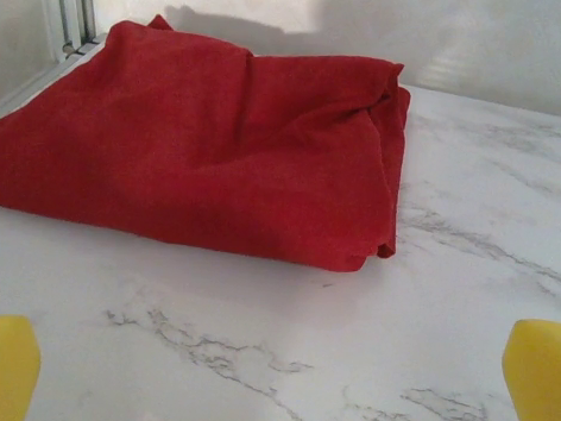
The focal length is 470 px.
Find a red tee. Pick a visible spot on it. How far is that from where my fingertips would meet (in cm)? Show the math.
Where the fingertips would meet: at (270, 342), depth ≈ 9.5 cm
Red tee: at (208, 146), depth ≈ 27.3 cm
Forward = object depth − fingertip depth = 27.3 − 9.5 = 17.8 cm
Right of the fingertips ≈ -3.4 cm
Down from the fingertips ≈ -5.9 cm
Total distance = √(forward² + right² + down²) = √(17.8² + (-3.4)² + (-5.9)²) = 19.1 cm
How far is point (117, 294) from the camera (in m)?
0.224
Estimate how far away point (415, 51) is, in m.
0.449
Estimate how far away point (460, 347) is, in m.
0.226
